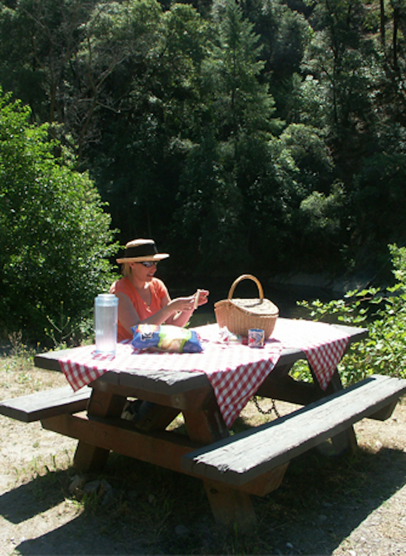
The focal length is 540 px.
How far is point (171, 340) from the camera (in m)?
2.648
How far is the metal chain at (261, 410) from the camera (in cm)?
384.2
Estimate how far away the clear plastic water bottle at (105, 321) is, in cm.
254.9
